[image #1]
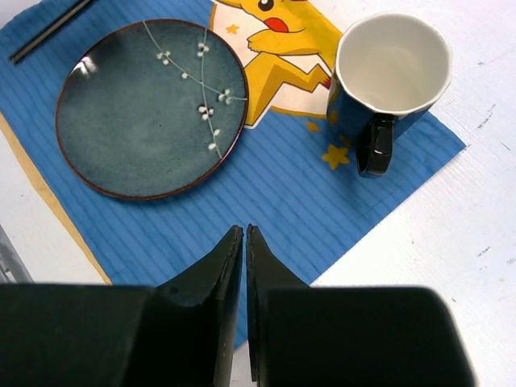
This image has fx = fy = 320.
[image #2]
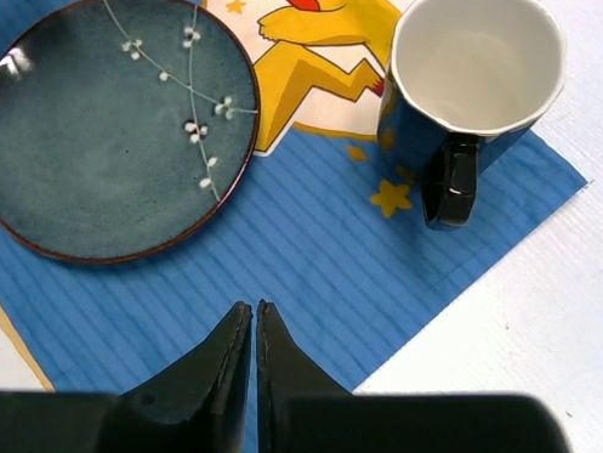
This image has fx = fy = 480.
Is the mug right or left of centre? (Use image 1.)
Right.

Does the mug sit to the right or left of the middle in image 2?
Right.

